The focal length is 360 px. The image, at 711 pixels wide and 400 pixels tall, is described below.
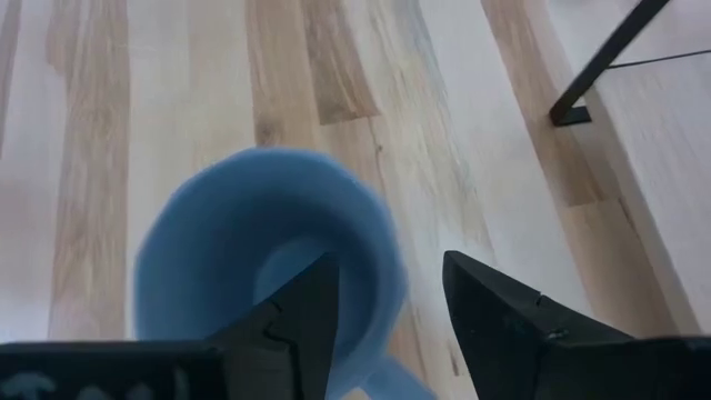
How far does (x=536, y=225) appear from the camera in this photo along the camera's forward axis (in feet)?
0.697

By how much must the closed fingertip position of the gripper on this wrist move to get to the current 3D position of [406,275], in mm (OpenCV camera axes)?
(17, 23, 98)

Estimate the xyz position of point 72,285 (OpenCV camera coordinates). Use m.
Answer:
(-0.173, 0.050, 0.216)

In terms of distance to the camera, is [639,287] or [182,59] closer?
[639,287]

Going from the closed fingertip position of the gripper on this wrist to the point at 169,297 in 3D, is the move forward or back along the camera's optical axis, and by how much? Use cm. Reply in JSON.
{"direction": "forward", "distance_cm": 1.9}

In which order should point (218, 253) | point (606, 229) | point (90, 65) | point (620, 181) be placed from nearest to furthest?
point (218, 253) → point (620, 181) → point (606, 229) → point (90, 65)

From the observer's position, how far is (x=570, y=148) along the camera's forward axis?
0.741ft

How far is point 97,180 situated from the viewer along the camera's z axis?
0.777 feet

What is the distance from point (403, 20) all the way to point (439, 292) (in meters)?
0.194

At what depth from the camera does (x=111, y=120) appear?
0.250 meters

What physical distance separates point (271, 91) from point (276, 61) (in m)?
0.025

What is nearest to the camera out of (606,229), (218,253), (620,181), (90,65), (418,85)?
(218,253)

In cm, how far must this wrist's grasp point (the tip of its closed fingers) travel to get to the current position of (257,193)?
6.7

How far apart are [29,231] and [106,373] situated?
0.875ft

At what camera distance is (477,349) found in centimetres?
8.4

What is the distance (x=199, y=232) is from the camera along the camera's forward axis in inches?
5.62

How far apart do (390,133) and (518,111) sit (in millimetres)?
85

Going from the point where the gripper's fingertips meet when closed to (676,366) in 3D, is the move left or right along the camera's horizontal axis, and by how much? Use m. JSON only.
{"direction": "right", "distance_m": 0.022}

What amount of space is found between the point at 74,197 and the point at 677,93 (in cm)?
35.6

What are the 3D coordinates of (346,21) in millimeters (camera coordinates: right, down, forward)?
(-9, -133, 265)

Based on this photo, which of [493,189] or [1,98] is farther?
[1,98]

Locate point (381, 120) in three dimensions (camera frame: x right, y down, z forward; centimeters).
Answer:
(1.6, -5.4, 23.9)

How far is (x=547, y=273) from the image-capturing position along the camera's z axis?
0.203 metres

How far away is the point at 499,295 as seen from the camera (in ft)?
0.244

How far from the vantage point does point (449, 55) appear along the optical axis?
25.2 cm

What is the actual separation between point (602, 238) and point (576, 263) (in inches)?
0.90
